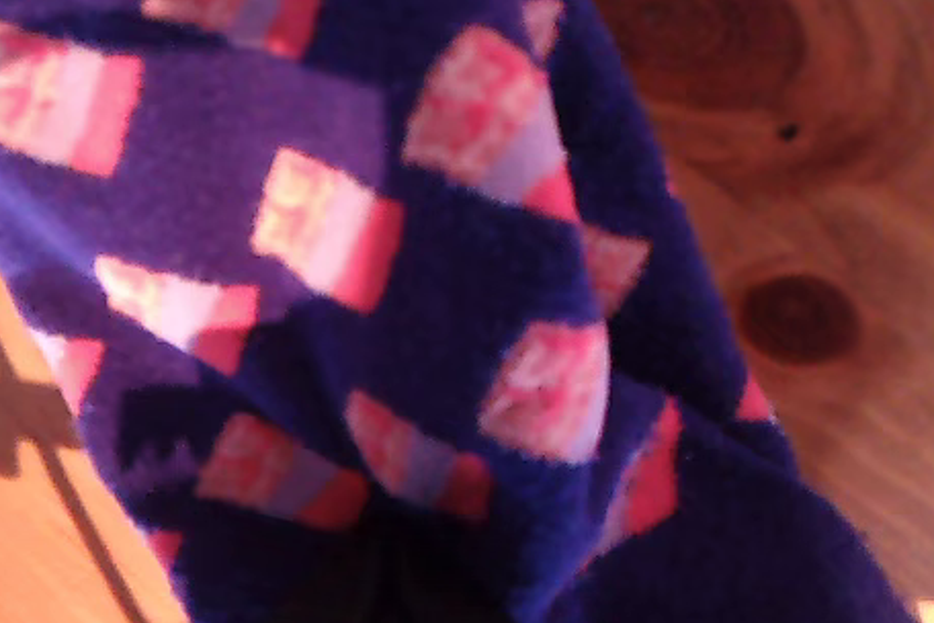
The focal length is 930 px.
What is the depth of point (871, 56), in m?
0.108
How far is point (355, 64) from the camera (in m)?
0.094
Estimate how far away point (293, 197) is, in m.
0.103
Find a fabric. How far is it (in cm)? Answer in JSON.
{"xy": [287, 134], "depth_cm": 10.1}
